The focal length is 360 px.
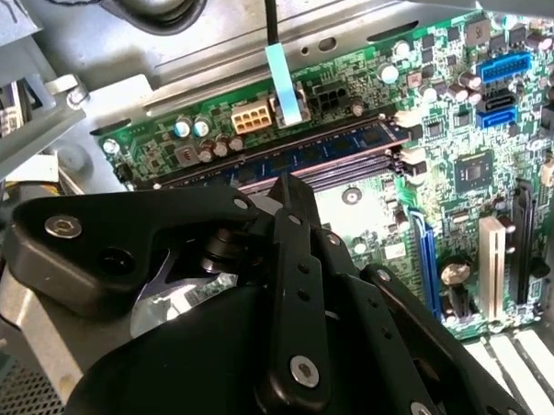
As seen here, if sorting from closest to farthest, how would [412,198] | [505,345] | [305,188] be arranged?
[305,188], [412,198], [505,345]

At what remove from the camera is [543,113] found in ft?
0.63

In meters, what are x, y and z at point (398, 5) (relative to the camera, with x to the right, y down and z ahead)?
(0.059, -0.099, 0.176)

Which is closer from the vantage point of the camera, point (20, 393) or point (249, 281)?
point (249, 281)

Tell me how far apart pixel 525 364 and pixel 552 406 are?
31 millimetres

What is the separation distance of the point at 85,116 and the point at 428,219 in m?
0.21

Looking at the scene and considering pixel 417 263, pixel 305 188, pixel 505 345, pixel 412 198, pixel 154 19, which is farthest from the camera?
pixel 505 345

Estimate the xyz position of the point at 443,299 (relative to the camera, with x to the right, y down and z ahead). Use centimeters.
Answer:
(12.2, 6.8, 26.6)

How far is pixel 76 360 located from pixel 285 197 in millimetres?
91

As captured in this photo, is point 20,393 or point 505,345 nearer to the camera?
point 20,393

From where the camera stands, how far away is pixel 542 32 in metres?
0.17

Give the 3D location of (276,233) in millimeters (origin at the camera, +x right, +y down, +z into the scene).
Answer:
(0, 8, 105)

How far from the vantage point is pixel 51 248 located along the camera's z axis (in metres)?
0.06

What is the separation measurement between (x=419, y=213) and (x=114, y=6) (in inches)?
7.46

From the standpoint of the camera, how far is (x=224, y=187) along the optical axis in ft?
0.38

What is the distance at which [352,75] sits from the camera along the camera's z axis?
18.2cm

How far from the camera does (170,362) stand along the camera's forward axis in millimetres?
61

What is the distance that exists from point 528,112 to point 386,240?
107mm

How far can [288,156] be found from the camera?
181 millimetres

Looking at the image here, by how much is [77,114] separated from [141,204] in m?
0.12

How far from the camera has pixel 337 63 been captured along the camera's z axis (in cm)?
17.8

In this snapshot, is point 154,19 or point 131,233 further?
point 154,19

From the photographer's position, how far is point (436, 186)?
218 millimetres
